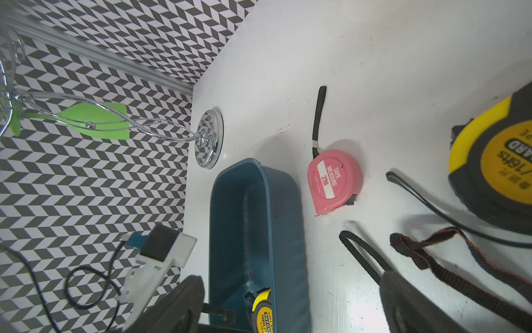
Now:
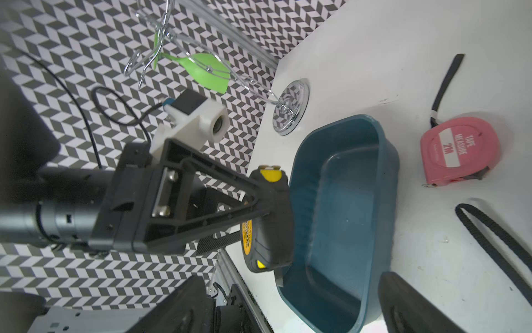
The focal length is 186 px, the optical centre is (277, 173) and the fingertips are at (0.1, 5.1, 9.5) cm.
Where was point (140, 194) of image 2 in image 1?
out of view
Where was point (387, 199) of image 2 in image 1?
[288, 238]
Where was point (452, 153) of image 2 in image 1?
[328, 185]
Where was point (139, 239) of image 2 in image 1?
out of view
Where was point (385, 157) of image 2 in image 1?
[272, 201]
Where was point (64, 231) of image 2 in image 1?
out of view
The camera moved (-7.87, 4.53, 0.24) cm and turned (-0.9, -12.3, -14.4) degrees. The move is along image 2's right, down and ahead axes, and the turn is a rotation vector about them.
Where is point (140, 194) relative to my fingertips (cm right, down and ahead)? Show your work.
Same point in image 1: out of view, so can't triangulate
Estimated depth ≈ 10.7 cm
Right of the camera = (x - centre x) * depth / focal length = (140 - 277) * 10.7 / 186 = -7.9 cm
Down from the camera = (y - centre y) * depth / focal length = (194 - 173) * 10.7 / 186 = 1.2 cm
From the fingertips = (right, down, depth) - fingertips = (-7.9, 1.2, 10.7) - (0.1, 5.1, 9.5) = (-8.0, -3.9, 1.2) cm
Would the fingertips close on that exact spot? no
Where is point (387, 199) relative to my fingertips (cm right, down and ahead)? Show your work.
Same point in image 1: (288, 238)
Lens distortion: small
Without the rotation = (288, 238) rotated by (0.9, 12.3, 14.4) degrees = (312, 242)
Parallax in x = 312 - 387 = -75 px
Pixels from centre = 312 - 277 = 35 px
Depth = (focal length * move right - pixels from centre * move ahead) / parallax = (186 * (-7.87) - 35 * 0.24) / (-75) = (-1463.82 - 8.4) / (-75) = -1472.22 / (-75) = 19.6 cm
Right of the camera ≈ 11.5 cm
Down from the camera ≈ 2.6 cm
From the fingertips = (right, down, depth) - fingertips = (11.5, 2.6, 19.6) - (0.1, 5.1, 9.5) = (11.4, -2.5, 10.1) cm
Would the fingertips close on that exact spot? no
